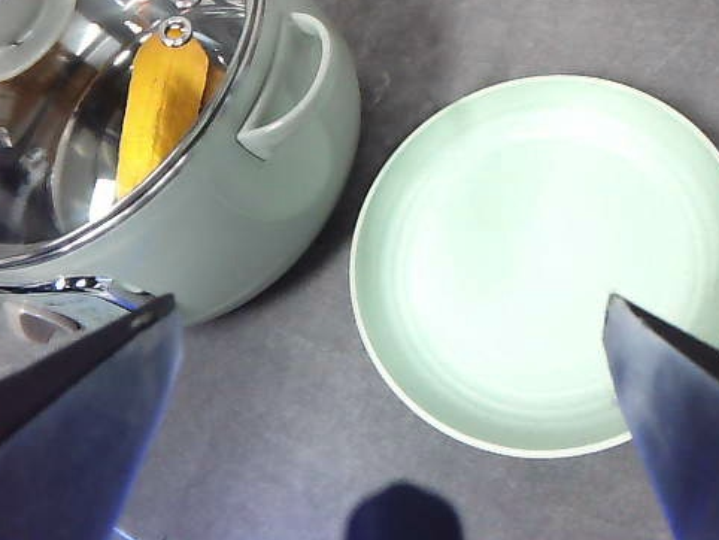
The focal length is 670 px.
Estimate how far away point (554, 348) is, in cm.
33.7
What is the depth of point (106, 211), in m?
0.30
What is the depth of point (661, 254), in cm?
33.5
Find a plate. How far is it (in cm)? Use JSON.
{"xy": [549, 194], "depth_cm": 37.1}
